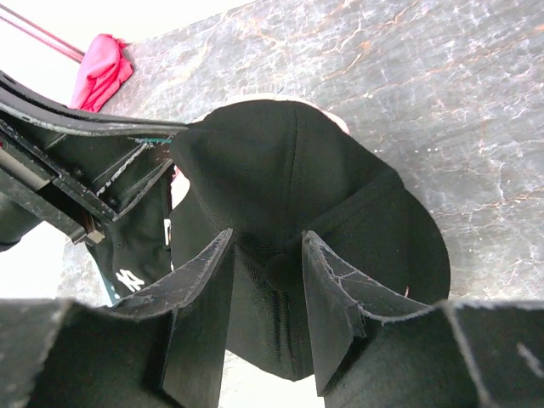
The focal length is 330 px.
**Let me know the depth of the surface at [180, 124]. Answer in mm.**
241mm

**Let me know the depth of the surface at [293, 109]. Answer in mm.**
216mm

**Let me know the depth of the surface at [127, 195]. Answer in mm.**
229mm

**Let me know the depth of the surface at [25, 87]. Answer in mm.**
192mm

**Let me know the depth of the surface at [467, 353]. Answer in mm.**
33mm

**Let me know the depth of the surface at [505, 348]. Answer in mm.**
32mm

